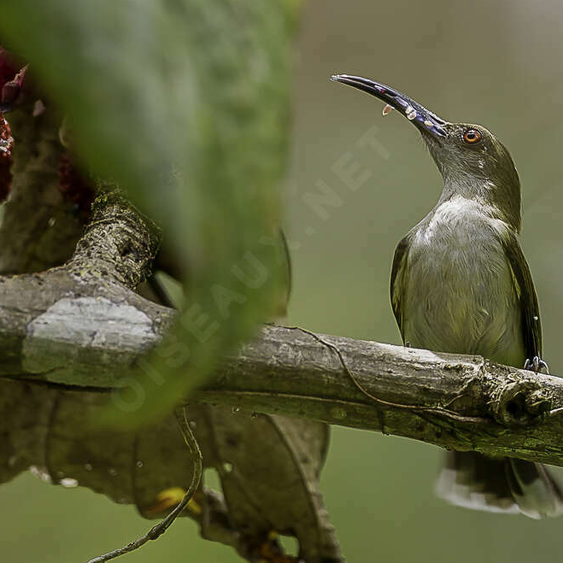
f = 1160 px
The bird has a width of 5.1 cm.
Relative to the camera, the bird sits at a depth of 41.9 cm.
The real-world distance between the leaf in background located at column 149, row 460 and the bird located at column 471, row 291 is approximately 13.1 cm.
